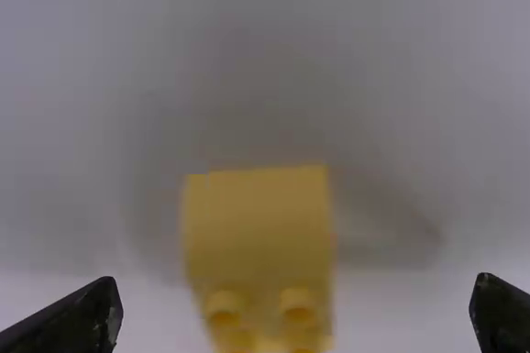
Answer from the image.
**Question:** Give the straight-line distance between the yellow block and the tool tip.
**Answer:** Approx. 2.5 cm.

